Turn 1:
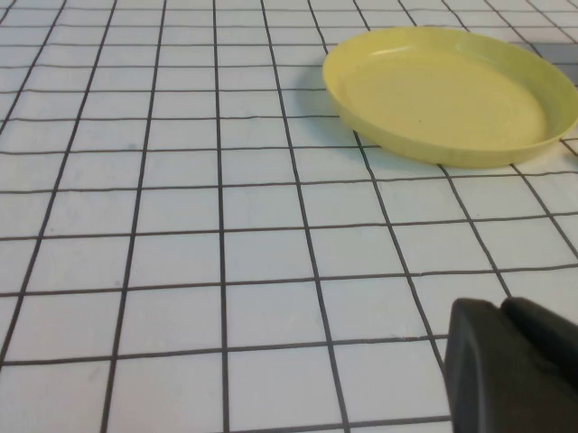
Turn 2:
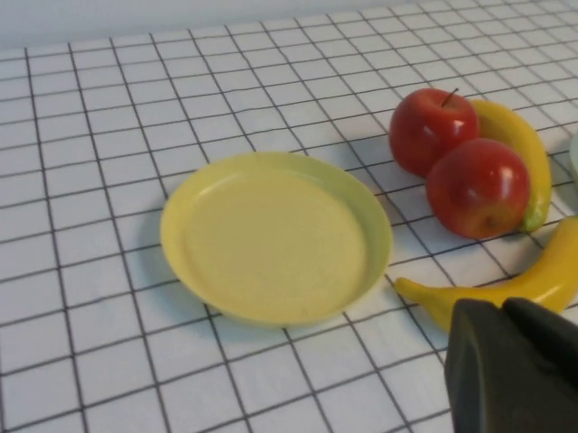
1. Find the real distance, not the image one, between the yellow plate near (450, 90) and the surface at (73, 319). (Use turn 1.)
Close to 32.7 cm.
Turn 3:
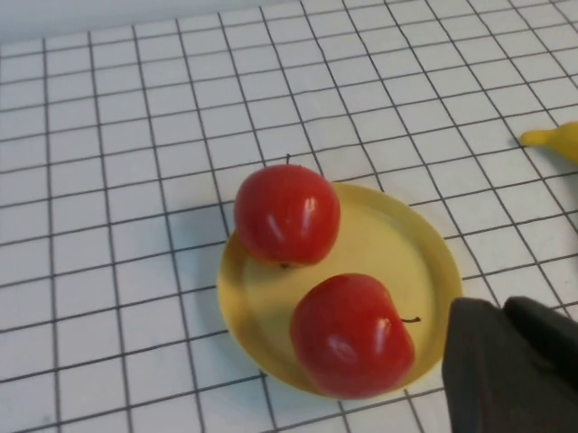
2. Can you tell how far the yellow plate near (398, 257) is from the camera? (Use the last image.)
The depth is 45.5 cm.
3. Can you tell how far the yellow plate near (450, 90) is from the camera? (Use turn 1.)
That's 43.5 cm.
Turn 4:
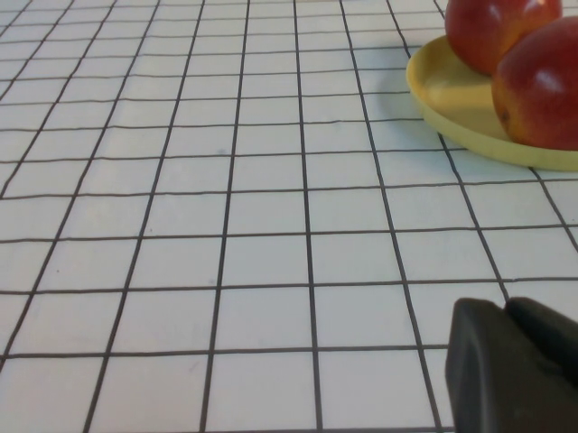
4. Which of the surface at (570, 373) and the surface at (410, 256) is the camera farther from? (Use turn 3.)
The surface at (410, 256) is further away.
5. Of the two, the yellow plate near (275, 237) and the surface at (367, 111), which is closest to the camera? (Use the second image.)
Looks like the yellow plate near (275, 237).
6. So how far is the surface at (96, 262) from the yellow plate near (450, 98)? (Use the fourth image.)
Best guess: 28.3 cm.
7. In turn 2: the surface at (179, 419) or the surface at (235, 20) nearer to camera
The surface at (179, 419) is nearer.
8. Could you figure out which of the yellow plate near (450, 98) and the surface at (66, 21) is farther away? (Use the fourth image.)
The surface at (66, 21) is further away.
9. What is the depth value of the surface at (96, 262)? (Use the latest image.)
I'd say 31.0 cm.
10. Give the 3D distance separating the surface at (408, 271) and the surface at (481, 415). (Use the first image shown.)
It's about 22.2 cm.
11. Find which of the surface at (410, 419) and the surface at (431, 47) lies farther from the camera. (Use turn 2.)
the surface at (431, 47)
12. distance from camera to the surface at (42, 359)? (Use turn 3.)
I'd estimate 41.8 cm.
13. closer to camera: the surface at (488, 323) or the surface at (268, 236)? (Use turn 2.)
Should be the surface at (488, 323).
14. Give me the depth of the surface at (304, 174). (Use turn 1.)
I'd say 35.2 cm.
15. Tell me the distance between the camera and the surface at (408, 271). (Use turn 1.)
Close to 29.1 cm.
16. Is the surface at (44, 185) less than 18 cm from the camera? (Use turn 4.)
no
